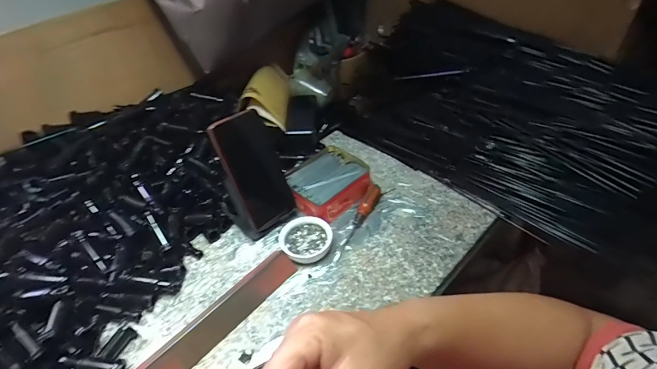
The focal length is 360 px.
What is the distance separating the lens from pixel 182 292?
1.638ft

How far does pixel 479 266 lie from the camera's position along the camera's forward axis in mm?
959

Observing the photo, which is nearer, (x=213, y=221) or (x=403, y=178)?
(x=213, y=221)

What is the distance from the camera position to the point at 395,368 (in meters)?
0.23

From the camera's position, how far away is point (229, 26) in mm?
638

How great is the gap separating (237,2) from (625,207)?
677mm

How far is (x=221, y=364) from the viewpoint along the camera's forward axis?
0.42 metres

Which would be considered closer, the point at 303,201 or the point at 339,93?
the point at 303,201

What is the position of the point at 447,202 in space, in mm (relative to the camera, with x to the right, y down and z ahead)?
(193, 30, 587)

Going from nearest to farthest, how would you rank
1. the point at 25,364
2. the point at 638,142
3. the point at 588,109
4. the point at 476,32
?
the point at 25,364, the point at 638,142, the point at 588,109, the point at 476,32

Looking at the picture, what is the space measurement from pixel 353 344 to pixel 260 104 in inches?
21.11

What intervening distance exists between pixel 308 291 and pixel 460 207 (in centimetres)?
27.4

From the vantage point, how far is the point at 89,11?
23.36 inches

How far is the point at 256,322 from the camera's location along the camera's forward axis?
458mm

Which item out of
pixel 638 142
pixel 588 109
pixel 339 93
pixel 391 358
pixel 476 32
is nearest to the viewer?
pixel 391 358

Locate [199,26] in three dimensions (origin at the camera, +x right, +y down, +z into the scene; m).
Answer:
(-0.220, -0.269, 0.614)

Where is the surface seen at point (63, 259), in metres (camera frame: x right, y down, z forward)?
(-0.352, 0.100, 0.480)

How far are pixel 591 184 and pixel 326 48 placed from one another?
1.871 ft

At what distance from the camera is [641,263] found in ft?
1.58

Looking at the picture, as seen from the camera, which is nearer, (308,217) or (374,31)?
(308,217)

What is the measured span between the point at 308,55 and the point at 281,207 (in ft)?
1.16

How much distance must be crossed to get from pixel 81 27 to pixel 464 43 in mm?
665

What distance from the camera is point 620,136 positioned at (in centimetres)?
50.4
